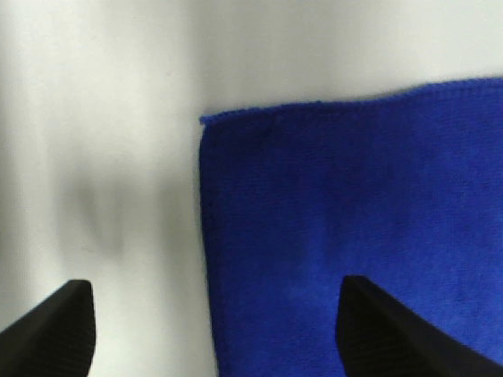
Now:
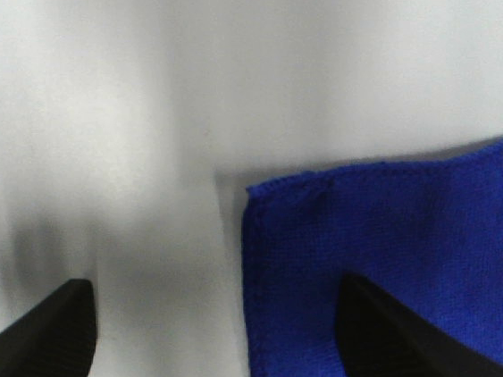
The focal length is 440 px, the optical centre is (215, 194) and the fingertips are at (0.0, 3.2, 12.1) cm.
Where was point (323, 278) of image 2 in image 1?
[270, 204]
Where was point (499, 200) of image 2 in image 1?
[423, 139]
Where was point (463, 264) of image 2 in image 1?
[391, 195]
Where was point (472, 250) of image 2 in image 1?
[399, 182]
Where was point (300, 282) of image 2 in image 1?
[250, 207]
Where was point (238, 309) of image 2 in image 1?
[197, 230]
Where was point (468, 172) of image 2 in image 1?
[393, 112]
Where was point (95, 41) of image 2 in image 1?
out of view
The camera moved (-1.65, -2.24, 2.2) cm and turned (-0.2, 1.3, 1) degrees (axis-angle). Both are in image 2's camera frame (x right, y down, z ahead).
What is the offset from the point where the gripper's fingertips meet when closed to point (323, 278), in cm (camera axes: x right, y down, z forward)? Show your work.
In image 1: (270, 204)
Lens distortion: small
With the camera's turn undone = (270, 204) rotated by (0.2, -1.3, -1) degrees = (260, 202)
Parallax in y = 202 - 278 = -76 px
Pixels from centre = 202 - 194 = 8 px
Depth = (focal length × move down - pixels from centre × move ahead) / parallax = (440 × (-2.24) - 8 × 2.2) / (-76) = (-985.6 - 17.6) / (-76) = -1003.2 / (-76) = 13.2 cm
Right of the camera = (x - centre x) × depth / focal length = (323 - 215) × 13.2 / 440 = 3.2 cm
Down from the camera = (y - centre y) × depth / focal length = (278 - 194) × 13.2 / 440 = 2.5 cm
Offset = (right, down, depth) - fingertips = (3.2, 2.5, 13.2) - (0.0, 3.2, 12.1) = (3.2, -0.7, 1.1) cm
Between the fingers? maybe
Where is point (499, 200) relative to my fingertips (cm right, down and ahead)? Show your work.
In image 1: (423, 139)
Lens distortion: small
With the camera's turn undone = (423, 139) rotated by (0.2, -1.3, -1) degrees = (410, 135)
Parallax in x = 410 - 499 = -89 px
Pixels from centre = 410 - 215 = 195 px
Depth = (focal length × move right - pixels from centre × move ahead) / parallax = (440 × (-1.65) - 195 × 2.2) / (-89) = (-726 - 429) / (-89) = -1155 / (-89) = 13.0 cm
Right of the camera = (x - centre x) × depth / focal length = (499 - 215) × 13.0 / 440 = 8.4 cm
Down from the camera = (y - centre y) × depth / focal length = (200 - 194) × 13.0 / 440 = 0.2 cm
Offset = (right, down, depth) - fingertips = (8.4, 0.2, 13.0) - (0.0, 3.2, 12.1) = (8.4, -3.0, 0.9) cm
Between the fingers? no
